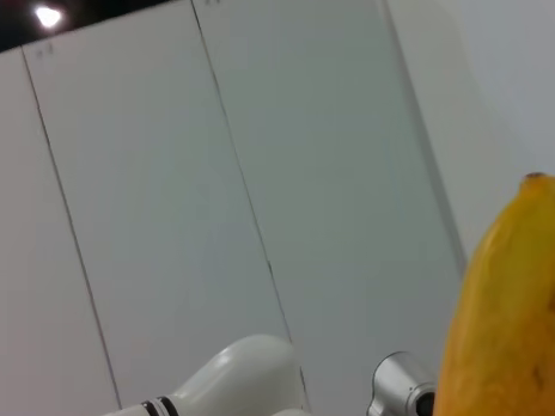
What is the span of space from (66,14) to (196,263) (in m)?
3.503

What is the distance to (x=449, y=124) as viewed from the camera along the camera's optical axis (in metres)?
1.281

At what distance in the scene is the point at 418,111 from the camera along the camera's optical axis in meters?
1.469

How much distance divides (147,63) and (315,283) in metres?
0.576

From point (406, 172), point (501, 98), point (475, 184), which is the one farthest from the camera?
point (406, 172)

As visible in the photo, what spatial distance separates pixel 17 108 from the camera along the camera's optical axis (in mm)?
1547

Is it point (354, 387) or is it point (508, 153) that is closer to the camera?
point (508, 153)

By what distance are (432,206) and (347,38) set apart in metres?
0.387

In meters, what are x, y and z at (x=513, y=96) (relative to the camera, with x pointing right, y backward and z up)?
(0.304, -0.923, 0.144)

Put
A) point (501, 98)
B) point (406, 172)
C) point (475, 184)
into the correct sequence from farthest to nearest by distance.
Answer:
point (406, 172) > point (475, 184) > point (501, 98)

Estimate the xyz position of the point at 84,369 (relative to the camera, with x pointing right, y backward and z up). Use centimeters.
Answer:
(-39.6, -152.1, -33.4)

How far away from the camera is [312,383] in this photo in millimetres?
1482

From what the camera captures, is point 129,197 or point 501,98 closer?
point 501,98

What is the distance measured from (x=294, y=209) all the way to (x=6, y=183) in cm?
60.2

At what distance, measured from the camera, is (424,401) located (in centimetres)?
40.5

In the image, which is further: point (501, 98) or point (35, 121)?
point (35, 121)

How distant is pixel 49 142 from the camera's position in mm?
1541

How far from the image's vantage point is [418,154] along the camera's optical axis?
1.469 meters

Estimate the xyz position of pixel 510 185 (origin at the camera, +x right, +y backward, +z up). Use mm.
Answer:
(347, -1066, 33)

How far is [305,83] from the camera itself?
1.497 m

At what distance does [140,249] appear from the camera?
1.519 meters

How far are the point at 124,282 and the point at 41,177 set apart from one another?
0.921 feet

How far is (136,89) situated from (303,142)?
14.37 inches
